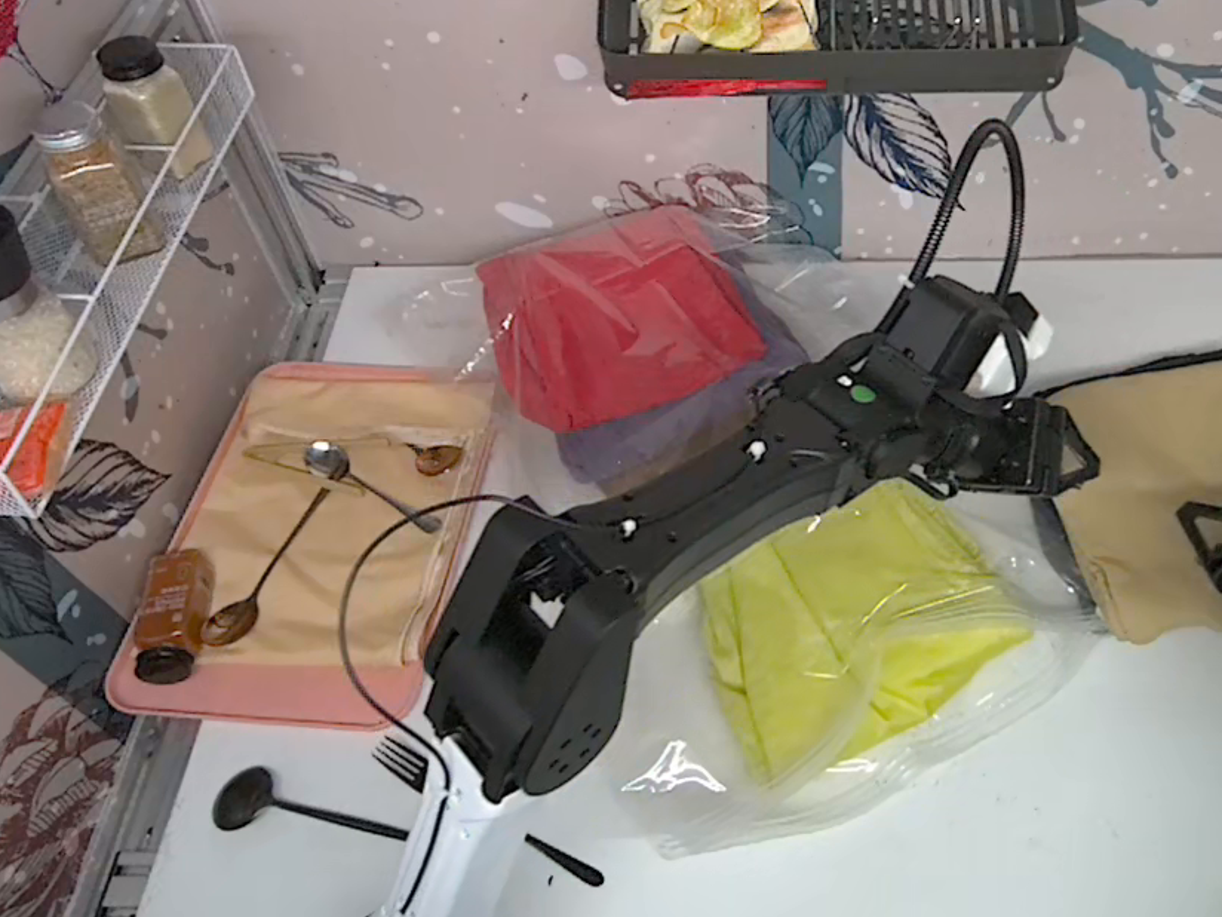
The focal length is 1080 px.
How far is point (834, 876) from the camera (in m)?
0.829
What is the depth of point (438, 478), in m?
1.041
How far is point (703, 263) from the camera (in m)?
1.110
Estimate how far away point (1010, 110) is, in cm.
115.7
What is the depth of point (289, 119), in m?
1.127
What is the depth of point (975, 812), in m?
0.849
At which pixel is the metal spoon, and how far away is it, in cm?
(325, 457), 104.6 cm
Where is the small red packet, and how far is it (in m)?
(21, 441), 0.646 m
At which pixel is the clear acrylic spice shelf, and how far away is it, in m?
(3, 385), 0.704 m
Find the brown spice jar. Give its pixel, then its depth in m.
(97, 189), 0.759 m
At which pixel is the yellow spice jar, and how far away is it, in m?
(149, 109), 0.822 m
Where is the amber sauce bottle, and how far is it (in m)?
(180, 585), 0.932 m
